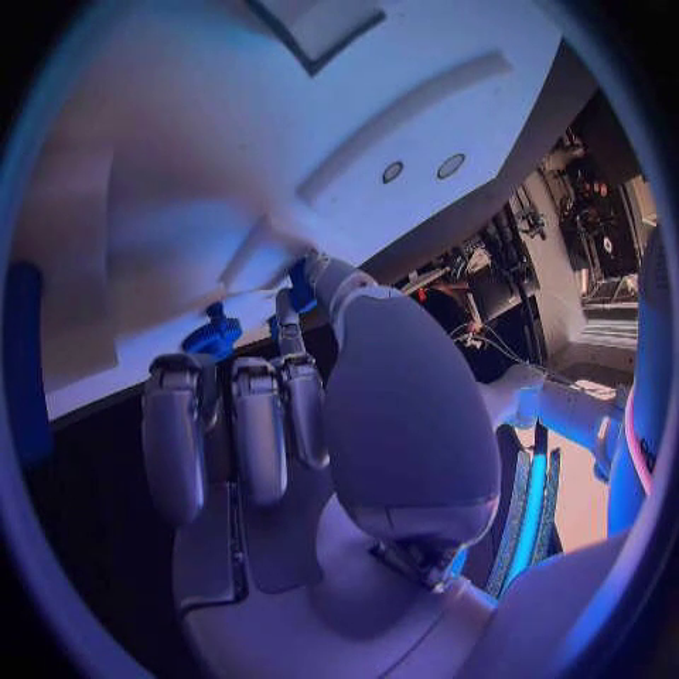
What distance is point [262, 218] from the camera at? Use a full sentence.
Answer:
Point [262, 218] appears at a camera distance of 8.0 cm.
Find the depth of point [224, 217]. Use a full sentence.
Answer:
Along the camera's viewing axis, point [224, 217] is 6.7 cm out.
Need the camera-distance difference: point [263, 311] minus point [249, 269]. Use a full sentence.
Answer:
The distance from the camera to point [263, 311] exceeds that to point [249, 269] by 10.5 cm.
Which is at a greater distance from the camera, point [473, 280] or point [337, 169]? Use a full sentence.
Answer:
Comparing point [473, 280] with point [337, 169], the object at greater depth is point [473, 280].
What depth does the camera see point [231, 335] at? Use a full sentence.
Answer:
The distance between the lens and point [231, 335] is 16.2 cm.
